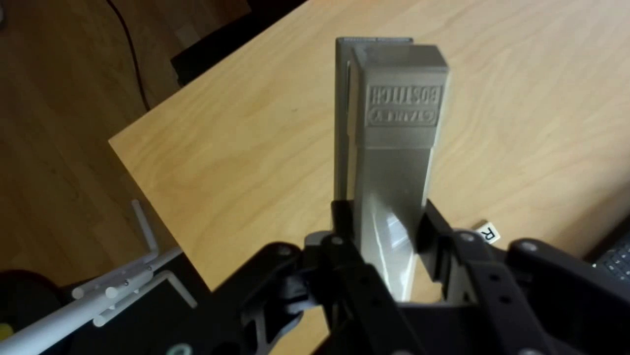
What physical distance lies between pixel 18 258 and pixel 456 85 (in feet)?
4.75

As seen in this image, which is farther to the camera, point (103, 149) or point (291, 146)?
point (103, 149)

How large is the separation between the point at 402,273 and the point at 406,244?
0.02m

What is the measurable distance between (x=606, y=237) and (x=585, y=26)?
20.1 centimetres

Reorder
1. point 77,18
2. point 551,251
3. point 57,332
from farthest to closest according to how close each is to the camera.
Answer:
point 77,18 > point 57,332 > point 551,251

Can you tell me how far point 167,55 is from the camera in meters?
1.11

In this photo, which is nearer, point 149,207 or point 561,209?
point 561,209

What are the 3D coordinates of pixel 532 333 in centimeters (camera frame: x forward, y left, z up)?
(7.5, -4.5, -3.2)

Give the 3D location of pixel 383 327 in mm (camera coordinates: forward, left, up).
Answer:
(77, -14, -32)

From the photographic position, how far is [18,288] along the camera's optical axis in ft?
3.82

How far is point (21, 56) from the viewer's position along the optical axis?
1.12m

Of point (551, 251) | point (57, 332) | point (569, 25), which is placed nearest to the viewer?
point (551, 251)

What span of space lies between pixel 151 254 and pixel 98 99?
0.59 metres

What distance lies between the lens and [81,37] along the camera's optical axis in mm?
1112

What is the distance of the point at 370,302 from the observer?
8.8 centimetres

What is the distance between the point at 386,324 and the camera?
3.10 inches

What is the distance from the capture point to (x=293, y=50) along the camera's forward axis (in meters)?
0.35

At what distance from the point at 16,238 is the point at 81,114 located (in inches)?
18.46

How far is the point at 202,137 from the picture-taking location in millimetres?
365

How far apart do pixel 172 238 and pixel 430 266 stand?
3.774 ft

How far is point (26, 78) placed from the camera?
1.13 meters

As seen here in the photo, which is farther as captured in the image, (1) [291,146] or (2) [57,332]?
(2) [57,332]

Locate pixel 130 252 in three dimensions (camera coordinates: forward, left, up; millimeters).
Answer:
(1177, 608, -234)
